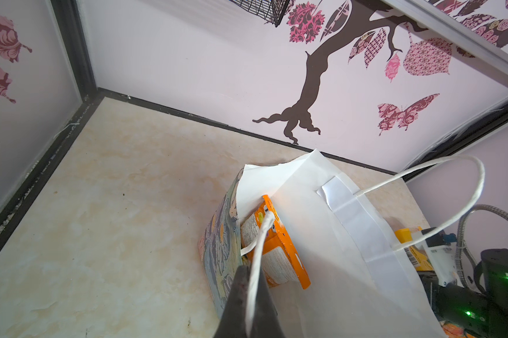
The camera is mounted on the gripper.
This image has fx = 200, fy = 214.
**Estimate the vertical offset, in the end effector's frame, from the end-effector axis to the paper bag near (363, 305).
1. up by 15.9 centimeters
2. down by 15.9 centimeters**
2.

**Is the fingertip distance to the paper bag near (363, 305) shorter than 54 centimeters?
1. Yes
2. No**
1.

